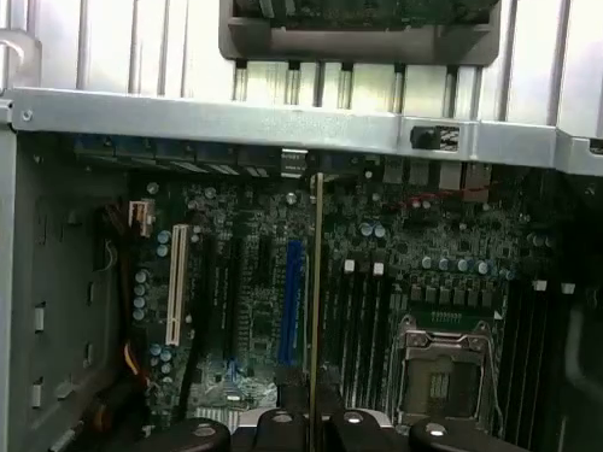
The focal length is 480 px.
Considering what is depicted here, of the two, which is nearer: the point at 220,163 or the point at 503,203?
the point at 220,163

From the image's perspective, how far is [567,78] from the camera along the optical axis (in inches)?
14.53

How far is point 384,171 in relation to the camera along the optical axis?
333 millimetres

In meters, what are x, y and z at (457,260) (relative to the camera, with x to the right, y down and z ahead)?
(0.113, 0.025, 0.347)

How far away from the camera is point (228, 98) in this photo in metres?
0.356

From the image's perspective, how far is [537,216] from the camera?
355mm

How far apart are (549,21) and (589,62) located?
0.044m

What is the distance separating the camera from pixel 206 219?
34.5cm

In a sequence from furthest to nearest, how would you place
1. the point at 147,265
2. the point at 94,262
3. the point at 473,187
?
the point at 147,265, the point at 473,187, the point at 94,262

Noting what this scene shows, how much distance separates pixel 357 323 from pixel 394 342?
1.24 inches

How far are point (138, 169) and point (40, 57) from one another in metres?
0.119

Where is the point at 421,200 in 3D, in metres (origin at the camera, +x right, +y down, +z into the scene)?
(0.087, -0.018, 0.349)

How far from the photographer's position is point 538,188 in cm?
35.3

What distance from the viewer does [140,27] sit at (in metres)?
0.350

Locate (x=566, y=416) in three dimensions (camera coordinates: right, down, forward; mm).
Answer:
(196, 141, 352)

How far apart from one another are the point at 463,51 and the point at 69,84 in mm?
296

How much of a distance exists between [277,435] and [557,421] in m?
0.341

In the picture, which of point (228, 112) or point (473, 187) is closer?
point (228, 112)

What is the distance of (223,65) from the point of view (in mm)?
354

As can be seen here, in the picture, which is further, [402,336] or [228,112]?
[402,336]

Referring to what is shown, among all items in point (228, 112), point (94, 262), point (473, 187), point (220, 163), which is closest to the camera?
point (228, 112)

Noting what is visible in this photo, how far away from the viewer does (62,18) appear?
34.7 centimetres

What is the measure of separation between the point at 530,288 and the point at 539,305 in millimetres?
15
